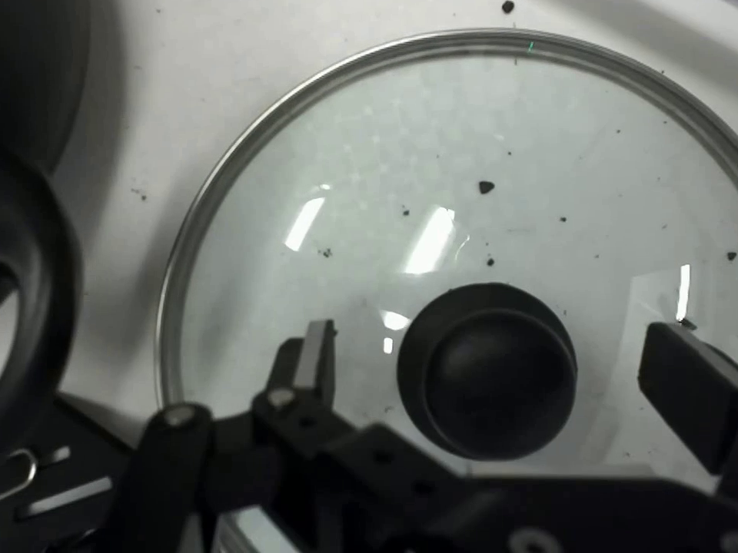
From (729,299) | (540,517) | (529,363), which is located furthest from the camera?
(729,299)

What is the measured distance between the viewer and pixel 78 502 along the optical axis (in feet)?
0.725

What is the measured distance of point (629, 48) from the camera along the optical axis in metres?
0.218

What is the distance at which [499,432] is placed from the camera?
0.545 ft

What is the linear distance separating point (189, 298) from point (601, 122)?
0.589 ft

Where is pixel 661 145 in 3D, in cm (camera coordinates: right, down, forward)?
(11.4, -5.1, 21.8)

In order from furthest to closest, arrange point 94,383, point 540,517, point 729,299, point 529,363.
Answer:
point 94,383 > point 729,299 > point 529,363 > point 540,517

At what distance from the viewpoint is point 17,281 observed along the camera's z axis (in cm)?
12.9

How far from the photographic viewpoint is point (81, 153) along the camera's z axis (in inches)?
9.31

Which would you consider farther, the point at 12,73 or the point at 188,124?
the point at 188,124

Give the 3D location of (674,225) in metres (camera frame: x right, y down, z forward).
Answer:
(0.119, -0.020, 0.218)

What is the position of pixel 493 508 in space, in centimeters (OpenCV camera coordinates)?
(1.7, 3.2, 7.8)

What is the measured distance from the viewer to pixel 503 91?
0.222m

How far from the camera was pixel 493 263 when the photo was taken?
8.80 inches

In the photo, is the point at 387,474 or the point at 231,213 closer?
the point at 387,474

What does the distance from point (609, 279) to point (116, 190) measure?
7.99 inches

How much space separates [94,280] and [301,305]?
3.45 inches

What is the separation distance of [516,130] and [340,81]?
7.3 cm

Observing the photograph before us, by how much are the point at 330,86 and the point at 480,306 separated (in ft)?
0.367

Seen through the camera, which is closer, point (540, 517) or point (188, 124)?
point (540, 517)

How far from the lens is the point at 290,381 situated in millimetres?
125

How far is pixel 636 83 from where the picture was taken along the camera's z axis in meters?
0.218

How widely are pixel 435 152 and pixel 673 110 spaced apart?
0.305 ft
